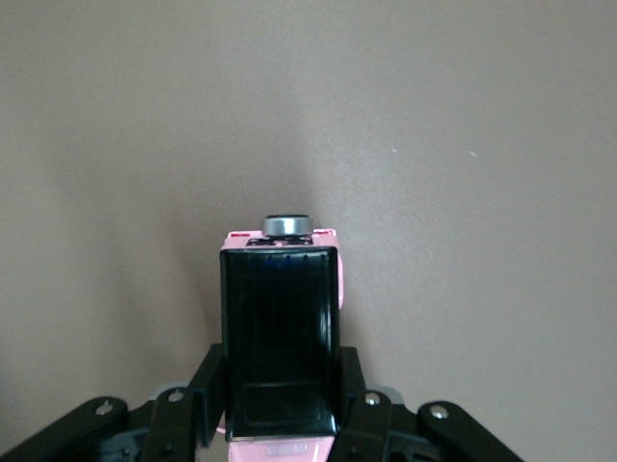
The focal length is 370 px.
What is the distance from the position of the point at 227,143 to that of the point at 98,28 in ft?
0.288

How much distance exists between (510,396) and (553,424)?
29 mm

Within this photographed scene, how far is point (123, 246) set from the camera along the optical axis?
0.624 feet

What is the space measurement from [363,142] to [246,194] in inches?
2.62

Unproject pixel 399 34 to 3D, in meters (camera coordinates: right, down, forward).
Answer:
(0.046, -0.104, 0.194)

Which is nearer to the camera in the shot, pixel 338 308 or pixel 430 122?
pixel 338 308

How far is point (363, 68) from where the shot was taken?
0.194 m

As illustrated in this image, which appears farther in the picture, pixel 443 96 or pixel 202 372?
pixel 443 96

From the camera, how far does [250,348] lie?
137 millimetres

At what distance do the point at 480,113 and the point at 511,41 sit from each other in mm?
42

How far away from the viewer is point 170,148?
19.0 centimetres

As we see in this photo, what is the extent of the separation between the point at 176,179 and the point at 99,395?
0.118 metres

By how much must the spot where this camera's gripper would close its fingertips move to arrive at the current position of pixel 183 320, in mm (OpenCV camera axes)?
(-55, -14, 28)

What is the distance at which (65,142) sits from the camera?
0.188m

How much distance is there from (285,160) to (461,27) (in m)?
0.117

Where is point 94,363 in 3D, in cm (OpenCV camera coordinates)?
(-11.1, 6.8, 19.0)

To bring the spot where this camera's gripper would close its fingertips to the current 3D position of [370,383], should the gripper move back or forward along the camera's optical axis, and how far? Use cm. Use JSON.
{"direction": "forward", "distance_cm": 3.1}

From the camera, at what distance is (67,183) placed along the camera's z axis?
18.9 cm

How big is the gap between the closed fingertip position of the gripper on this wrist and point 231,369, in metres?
0.034

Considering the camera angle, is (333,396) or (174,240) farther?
(174,240)

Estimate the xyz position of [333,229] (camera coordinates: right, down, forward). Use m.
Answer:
(0.011, -0.002, 0.193)

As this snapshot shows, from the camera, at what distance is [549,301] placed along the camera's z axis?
0.653 ft

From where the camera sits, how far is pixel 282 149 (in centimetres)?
19.3

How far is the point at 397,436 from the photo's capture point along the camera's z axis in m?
0.105

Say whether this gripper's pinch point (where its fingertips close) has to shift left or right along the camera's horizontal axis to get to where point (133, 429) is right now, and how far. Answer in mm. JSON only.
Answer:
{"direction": "left", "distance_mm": 41}
